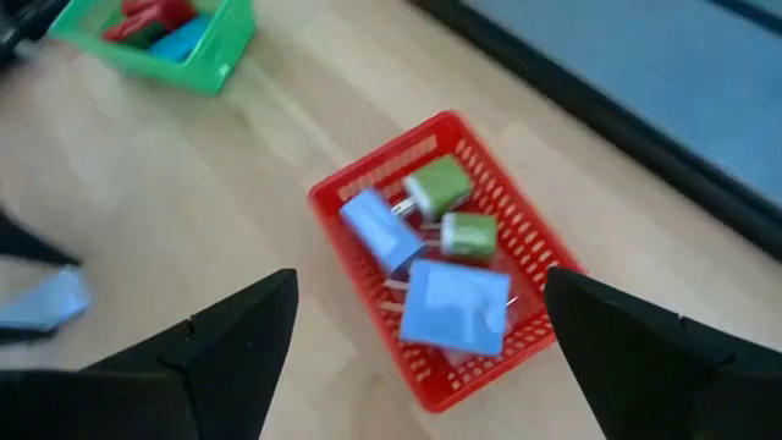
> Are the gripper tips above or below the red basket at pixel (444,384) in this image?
Above
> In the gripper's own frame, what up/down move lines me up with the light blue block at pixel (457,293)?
Down: 2.4 inches
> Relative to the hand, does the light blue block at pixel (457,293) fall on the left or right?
Right
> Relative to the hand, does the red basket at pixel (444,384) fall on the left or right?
Right
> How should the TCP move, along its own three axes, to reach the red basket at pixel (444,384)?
Right: 0.8 inches, down: 4.5 inches, forward: 3.4 inches
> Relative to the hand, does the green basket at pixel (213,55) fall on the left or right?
Left
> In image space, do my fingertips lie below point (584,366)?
No
